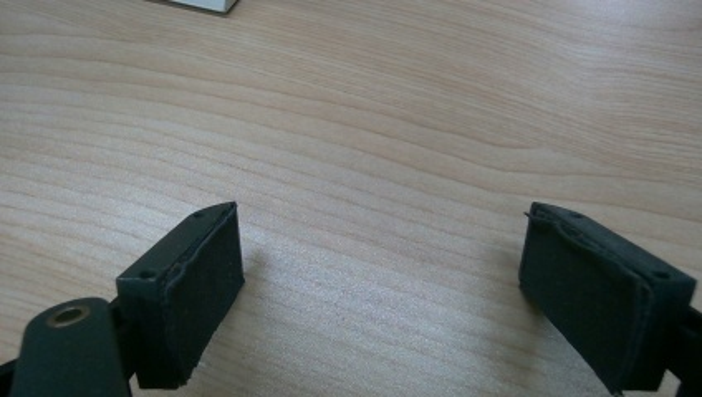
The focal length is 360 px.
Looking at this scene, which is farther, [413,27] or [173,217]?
[413,27]

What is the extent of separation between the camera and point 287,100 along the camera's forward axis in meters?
0.135

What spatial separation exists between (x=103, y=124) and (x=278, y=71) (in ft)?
0.220

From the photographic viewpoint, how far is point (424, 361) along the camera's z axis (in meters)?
0.094

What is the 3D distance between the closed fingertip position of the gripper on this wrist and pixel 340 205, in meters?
0.013

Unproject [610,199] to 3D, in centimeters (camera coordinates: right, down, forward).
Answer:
(8.5, 0.0, 11.6)

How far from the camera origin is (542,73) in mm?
141

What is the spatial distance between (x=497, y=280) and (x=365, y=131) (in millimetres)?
65

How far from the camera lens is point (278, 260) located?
0.107m

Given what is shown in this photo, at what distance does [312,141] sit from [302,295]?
53 mm

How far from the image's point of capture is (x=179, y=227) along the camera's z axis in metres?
0.074

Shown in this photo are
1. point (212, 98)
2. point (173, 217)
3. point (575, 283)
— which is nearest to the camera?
point (575, 283)

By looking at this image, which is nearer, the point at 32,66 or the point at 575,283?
the point at 575,283

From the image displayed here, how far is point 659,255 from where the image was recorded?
10.8 cm

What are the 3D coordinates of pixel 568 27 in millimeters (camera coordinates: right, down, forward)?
(93, -73, 153)

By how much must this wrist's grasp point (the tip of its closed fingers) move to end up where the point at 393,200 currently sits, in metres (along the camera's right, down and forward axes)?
(0.005, -0.006, 0.004)

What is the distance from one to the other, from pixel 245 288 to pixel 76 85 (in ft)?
0.360

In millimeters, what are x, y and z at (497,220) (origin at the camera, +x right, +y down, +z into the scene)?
(46, 7, 113)

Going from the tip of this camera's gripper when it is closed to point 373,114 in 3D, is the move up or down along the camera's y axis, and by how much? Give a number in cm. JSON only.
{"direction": "up", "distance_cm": 3.7}

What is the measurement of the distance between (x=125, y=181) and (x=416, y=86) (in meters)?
0.109

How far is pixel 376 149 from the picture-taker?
12.5 centimetres

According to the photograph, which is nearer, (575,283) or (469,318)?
(575,283)

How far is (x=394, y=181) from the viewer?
0.392 feet

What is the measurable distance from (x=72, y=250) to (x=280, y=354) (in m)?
0.072

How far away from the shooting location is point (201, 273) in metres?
0.068

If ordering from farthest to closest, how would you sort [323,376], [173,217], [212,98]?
[212,98] > [173,217] > [323,376]

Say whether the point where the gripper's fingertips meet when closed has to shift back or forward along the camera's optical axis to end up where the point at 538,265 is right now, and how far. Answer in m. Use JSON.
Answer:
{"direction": "back", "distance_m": 0.031}
